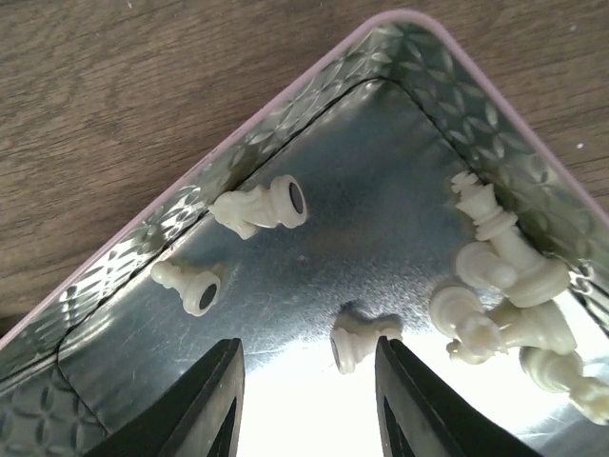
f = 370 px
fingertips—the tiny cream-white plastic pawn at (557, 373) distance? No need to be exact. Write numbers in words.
eighty-three millimetres
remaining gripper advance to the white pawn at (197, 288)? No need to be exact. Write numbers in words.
thirty-three millimetres
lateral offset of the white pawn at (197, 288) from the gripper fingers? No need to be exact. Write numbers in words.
left: thirty-eight millimetres
